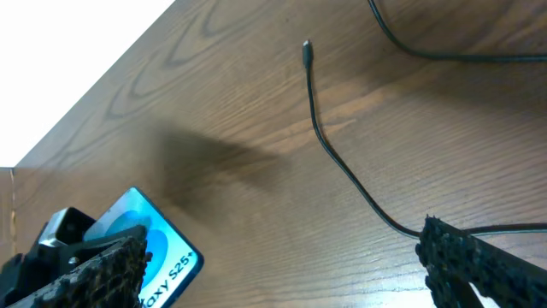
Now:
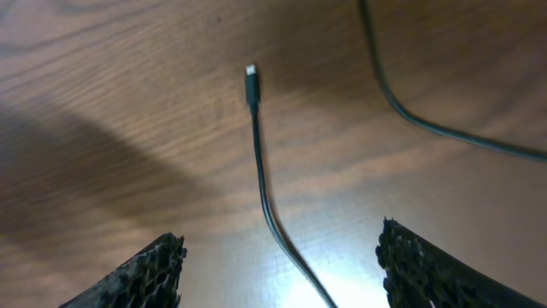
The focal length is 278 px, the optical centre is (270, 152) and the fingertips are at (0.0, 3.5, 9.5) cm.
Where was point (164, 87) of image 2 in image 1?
[256, 66]
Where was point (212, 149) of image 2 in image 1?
[283, 97]
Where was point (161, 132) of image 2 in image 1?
[255, 92]
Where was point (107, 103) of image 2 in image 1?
[225, 81]
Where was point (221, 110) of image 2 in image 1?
[289, 72]
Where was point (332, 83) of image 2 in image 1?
[356, 41]
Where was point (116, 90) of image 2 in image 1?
[230, 73]
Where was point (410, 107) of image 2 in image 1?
[412, 46]
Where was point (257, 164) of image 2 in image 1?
[310, 101]
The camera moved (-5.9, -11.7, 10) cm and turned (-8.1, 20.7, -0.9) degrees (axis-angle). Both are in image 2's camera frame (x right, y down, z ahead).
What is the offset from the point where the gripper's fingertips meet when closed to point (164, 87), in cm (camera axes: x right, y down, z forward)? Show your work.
Same point in image 1: (256, 66)
Lens distortion: small
With the camera's turn undone = (256, 66) rotated by (8.1, -20.7, 0.9) degrees = (146, 9)
Shift in y = 9 - 87 = -78 px
Pixels from centre = 9 - 152 = -143 px
Depth = (focal length × move down - pixels from centre × move ahead) / shift = (278 × (-11.7) - (-143) × 10) / (-78) = (-3252.6 - (-1430)) / (-78) = -1822.6 / (-78) = 23.4 cm
Right of the camera = (x - centre x) × depth / focal length = (164 - 270) × 23.4 / 278 = -8.9 cm
Down from the camera = (y - centre y) × depth / focal length = (87 - 152) × 23.4 / 278 = -5.5 cm
From the fingertips = (right, down, depth) - fingertips = (-8.9, -5.5, 23.4) - (0.0, 3.5, 9.5) = (-8.9, -9.0, 13.9) cm
Between the fingers? no
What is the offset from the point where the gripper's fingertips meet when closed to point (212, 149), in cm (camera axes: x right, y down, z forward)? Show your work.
Same point in image 1: (283, 97)
Lens distortion: small
With the camera's turn undone = (283, 97) rotated by (8.1, -20.7, 0.9) degrees = (179, 50)
Shift in y = 50 - 149 = -99 px
Pixels from centre = 50 - 152 = -102 px
Depth = (focal length × move down - pixels from centre × move ahead) / shift = (278 × (-11.7) - (-102) × 10) / (-99) = (-3252.6 - (-1020)) / (-99) = -2232.6 / (-99) = 22.6 cm
Right of the camera = (x - centre x) × depth / focal length = (212 - 270) × 22.6 / 278 = -4.7 cm
Down from the camera = (y - centre y) × depth / focal length = (149 - 152) × 22.6 / 278 = -0.2 cm
From the fingertips = (right, down, depth) - fingertips = (-4.7, -0.2, 22.6) - (0.0, 3.5, 9.5) = (-4.7, -3.7, 13.1) cm
Between the fingers? no
